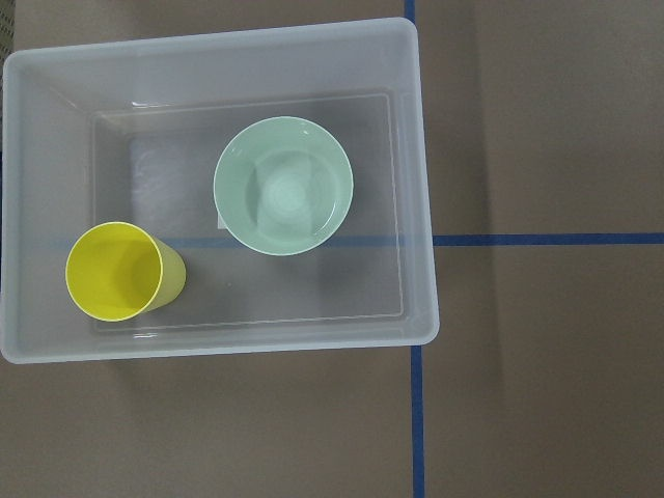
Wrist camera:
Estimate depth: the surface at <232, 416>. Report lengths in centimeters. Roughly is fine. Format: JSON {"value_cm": 44}
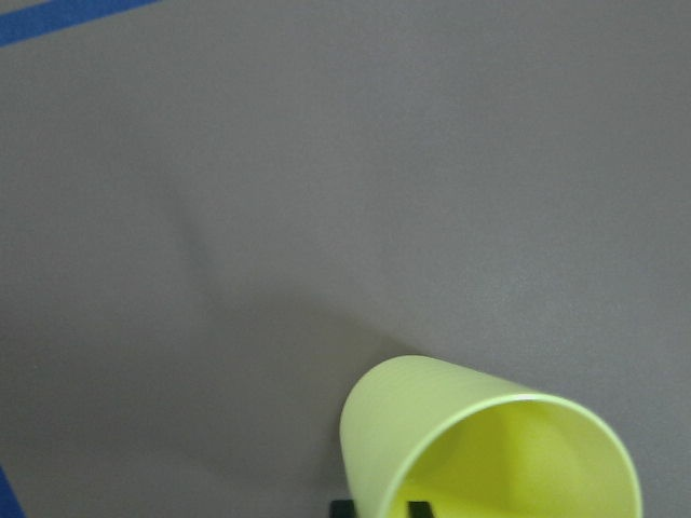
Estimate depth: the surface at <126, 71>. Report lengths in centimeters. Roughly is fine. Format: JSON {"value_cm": 18}
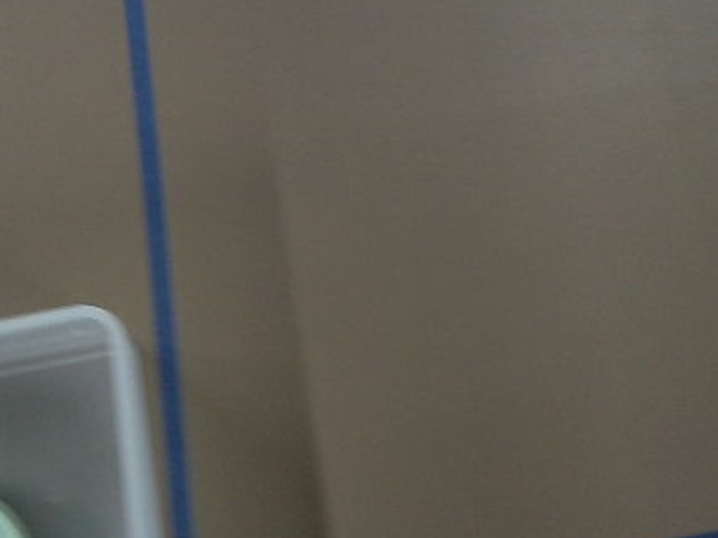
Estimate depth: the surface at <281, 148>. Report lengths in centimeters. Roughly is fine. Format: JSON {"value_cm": 39}
